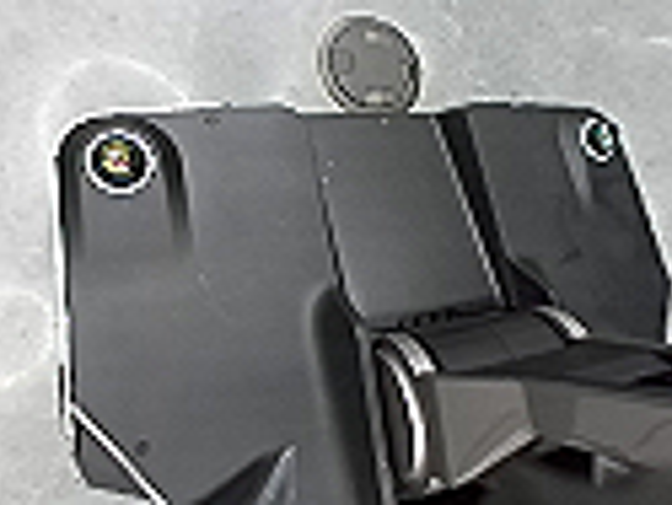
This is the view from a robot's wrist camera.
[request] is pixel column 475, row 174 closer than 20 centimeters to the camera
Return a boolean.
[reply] false
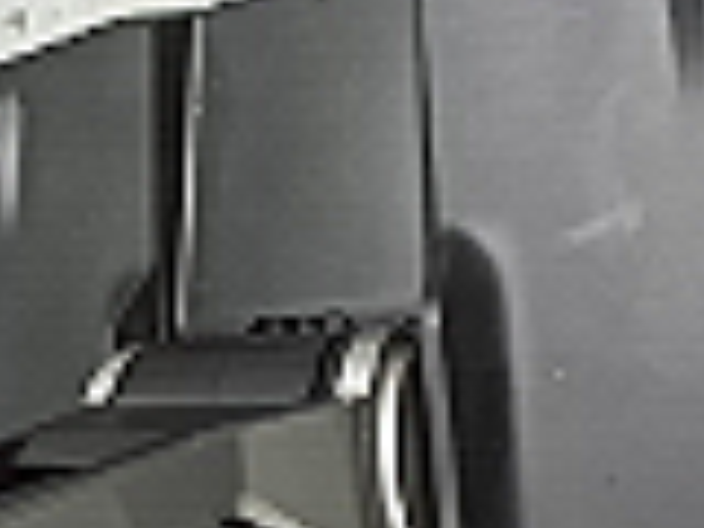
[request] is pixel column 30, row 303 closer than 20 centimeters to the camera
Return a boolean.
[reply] false
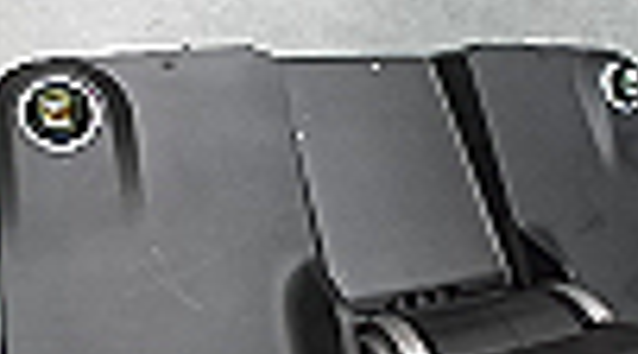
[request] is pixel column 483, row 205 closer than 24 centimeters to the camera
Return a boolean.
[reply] false
